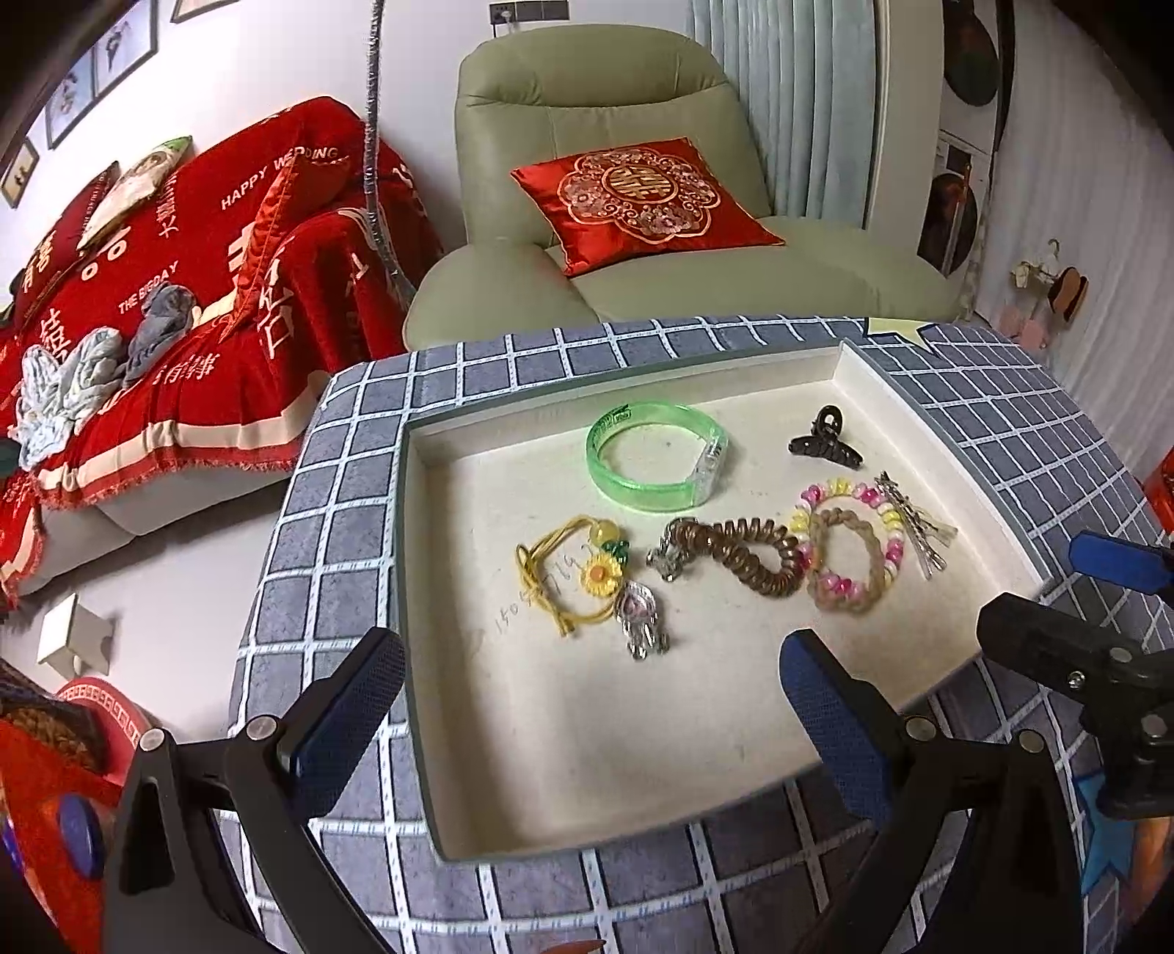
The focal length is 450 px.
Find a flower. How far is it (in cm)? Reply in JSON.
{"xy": [601, 577], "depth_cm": 18.7}
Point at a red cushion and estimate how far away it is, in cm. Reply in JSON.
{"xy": [617, 203], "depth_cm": 68.1}
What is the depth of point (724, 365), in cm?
25.7
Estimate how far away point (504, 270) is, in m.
0.60
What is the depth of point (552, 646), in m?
0.18
